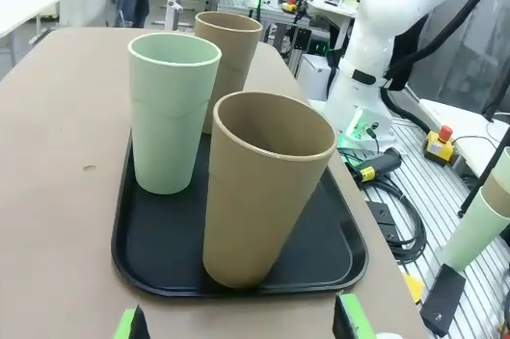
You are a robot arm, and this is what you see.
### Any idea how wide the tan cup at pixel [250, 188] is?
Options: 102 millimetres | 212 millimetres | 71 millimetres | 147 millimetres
71 millimetres

